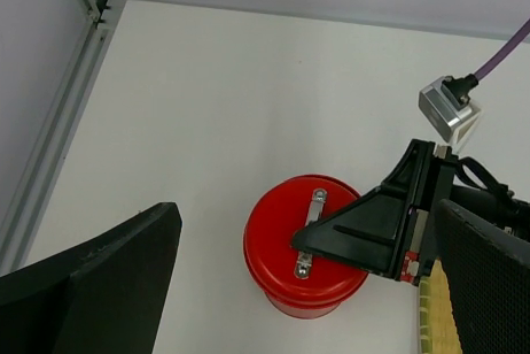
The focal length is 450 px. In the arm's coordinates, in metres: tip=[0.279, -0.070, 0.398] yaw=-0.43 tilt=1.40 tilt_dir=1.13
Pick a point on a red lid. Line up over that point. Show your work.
Red lid: pixel (278, 216)
Where the gripper would land: (282, 352)
Error right in the picture: about -0.009 m
Error up in the picture: about 0.088 m
Picture right, in the arm's axes = (cos(yaw), sin(yaw)) = (cos(-0.43), sin(-0.43)) = (0.909, -0.417)
Picture up, in the arm's axes = (-sin(yaw), cos(yaw)) = (0.417, 0.909)
Move = error right * picture right + error up * picture up = -0.009 * (0.909, -0.417) + 0.088 * (0.417, 0.909) = (0.029, 0.084) m
New position = tip + move = (0.279, -0.070) + (0.029, 0.084) = (0.308, 0.014) m
Length of the move = sqrt(0.029^2 + 0.084^2) = 0.089 m
Lined up to begin with (within 0.02 m)? 0.089 >= 0.02, so no
